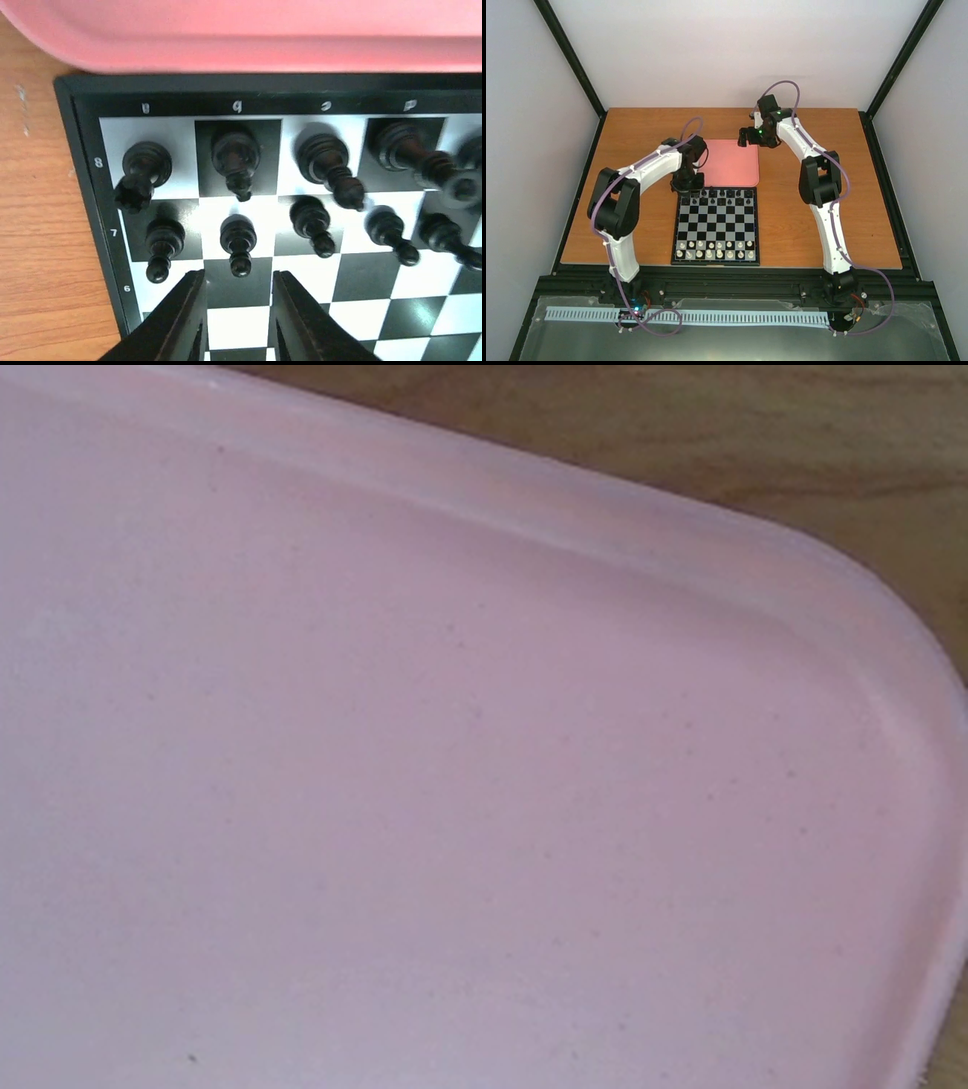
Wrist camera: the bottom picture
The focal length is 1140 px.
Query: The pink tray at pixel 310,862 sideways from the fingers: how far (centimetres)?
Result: left 3.1
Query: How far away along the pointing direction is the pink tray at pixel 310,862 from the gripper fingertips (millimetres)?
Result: 61
